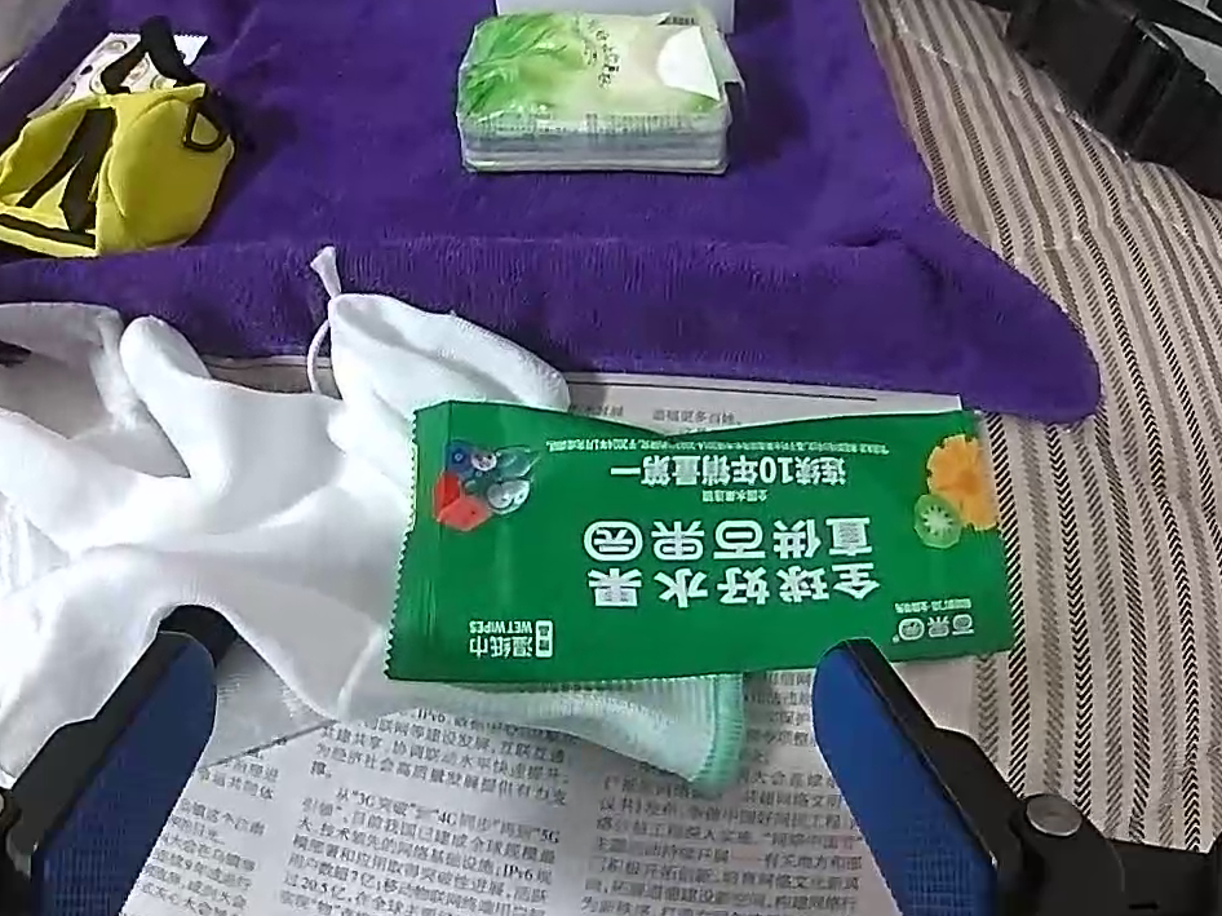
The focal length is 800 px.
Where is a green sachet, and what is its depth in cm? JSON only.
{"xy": [566, 548], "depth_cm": 14.4}
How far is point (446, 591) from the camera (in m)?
0.140
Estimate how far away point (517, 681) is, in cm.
13.3
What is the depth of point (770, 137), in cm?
21.4
